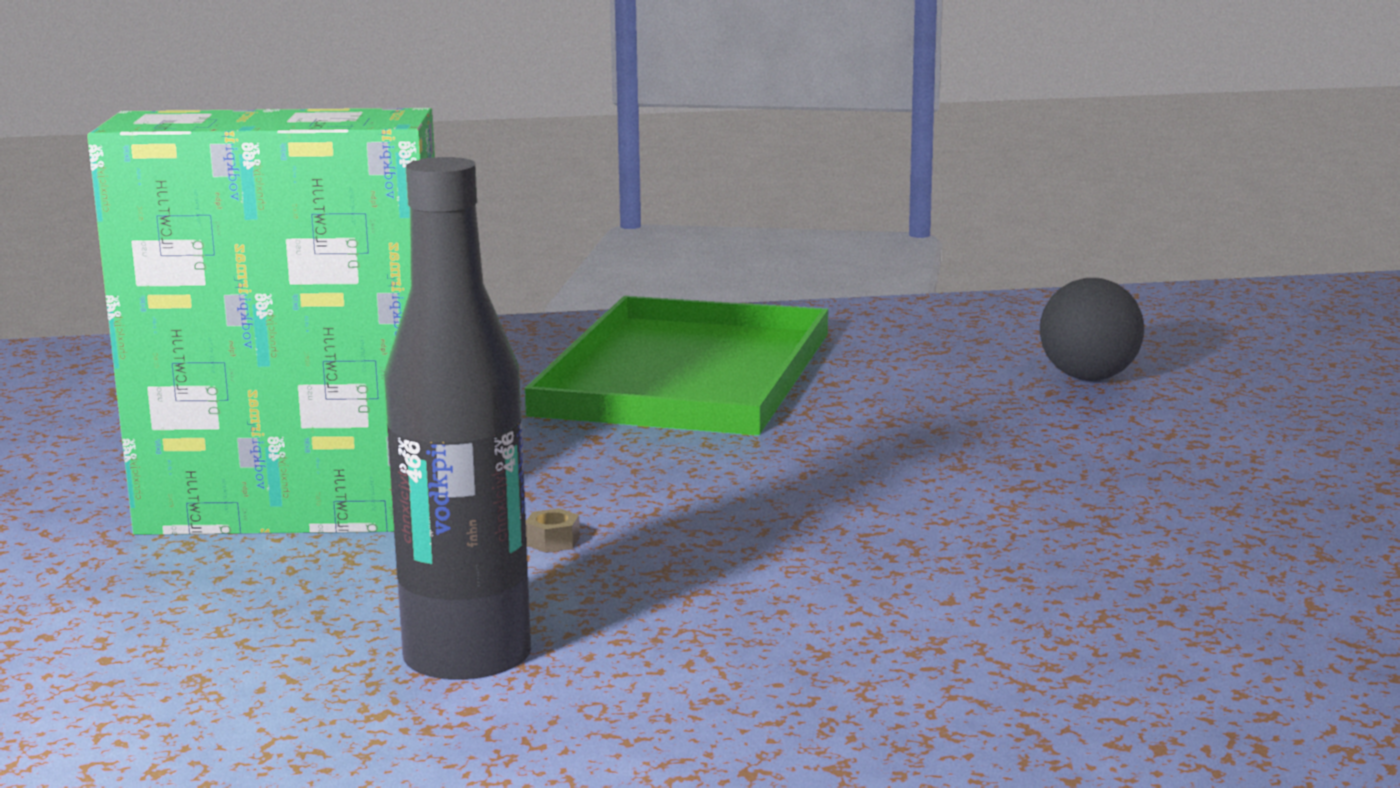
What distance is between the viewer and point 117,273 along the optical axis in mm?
1006

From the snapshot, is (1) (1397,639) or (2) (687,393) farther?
(2) (687,393)

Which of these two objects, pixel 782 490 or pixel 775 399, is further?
pixel 775 399

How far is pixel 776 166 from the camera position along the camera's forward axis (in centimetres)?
503.9

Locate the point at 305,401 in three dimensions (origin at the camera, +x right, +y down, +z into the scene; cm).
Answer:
(-20.6, 0.4, 102.9)

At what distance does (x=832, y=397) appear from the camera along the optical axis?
4.113ft

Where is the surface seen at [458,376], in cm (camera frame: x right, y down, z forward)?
(-10.4, -0.8, 84.8)

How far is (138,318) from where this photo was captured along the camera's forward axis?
3.327 feet

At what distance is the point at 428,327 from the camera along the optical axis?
84.8 centimetres

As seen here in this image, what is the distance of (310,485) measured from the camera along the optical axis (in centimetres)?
104.5

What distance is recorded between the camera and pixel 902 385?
1.27 metres

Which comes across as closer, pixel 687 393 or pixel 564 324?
pixel 687 393

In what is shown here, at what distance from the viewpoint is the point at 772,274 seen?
2372mm

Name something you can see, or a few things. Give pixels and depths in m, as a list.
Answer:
- bottle (455, 446): 0.855 m
- tray (681, 365): 1.309 m

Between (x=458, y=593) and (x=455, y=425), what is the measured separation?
0.08 metres

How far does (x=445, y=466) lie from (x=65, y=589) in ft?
0.84

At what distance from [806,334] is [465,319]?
50.0cm

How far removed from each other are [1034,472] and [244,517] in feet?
1.45
